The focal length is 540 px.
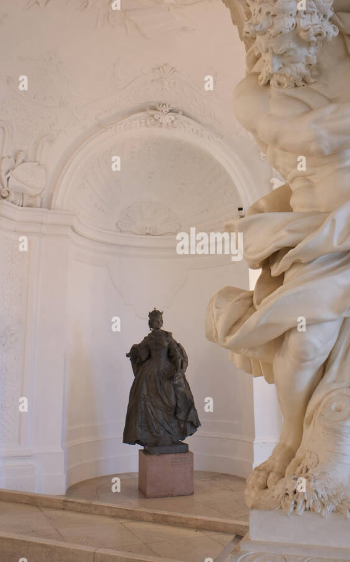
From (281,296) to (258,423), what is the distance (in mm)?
4921

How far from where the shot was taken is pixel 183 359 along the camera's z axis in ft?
20.0

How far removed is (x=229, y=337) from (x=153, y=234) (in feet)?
20.5

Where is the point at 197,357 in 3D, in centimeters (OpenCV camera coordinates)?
(32, 107, 763)

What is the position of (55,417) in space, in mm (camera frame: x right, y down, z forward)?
(-1382, 1585, 6399)

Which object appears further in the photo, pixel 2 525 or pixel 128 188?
pixel 128 188

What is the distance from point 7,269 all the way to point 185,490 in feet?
10.4

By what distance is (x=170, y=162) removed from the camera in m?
7.55

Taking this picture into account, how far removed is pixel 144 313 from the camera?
7.86 meters

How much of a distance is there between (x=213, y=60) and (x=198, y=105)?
648 mm

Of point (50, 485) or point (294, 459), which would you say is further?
point (50, 485)

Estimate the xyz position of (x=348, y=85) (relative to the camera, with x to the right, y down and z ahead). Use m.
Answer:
(0.64, -0.72, 1.94)

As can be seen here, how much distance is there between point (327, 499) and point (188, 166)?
6361 mm

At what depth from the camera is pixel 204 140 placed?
6.95 m

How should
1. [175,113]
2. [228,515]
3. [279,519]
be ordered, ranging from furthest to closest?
[175,113], [228,515], [279,519]

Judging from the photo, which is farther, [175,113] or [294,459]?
[175,113]

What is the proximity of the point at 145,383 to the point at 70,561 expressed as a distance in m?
2.63

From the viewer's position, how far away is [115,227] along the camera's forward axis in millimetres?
7870

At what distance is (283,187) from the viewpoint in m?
2.17

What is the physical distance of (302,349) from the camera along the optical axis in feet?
5.49

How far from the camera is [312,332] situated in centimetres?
167

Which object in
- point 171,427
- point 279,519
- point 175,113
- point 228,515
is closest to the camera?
point 279,519

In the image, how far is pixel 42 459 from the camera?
20.6ft
